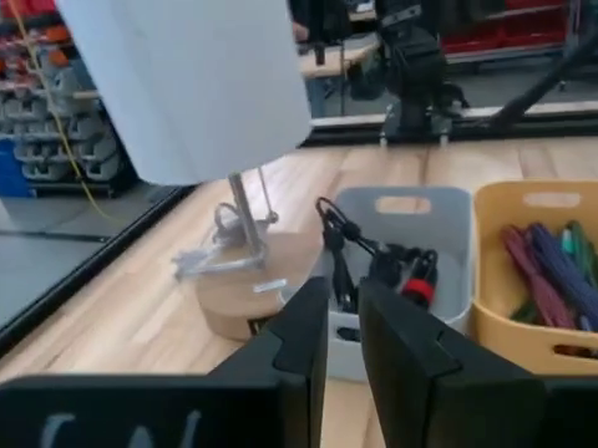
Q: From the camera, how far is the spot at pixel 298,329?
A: Approximately 7.4 cm
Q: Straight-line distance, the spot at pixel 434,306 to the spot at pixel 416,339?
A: Approximately 34.7 cm
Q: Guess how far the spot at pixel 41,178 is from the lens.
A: Approximately 353.4 cm
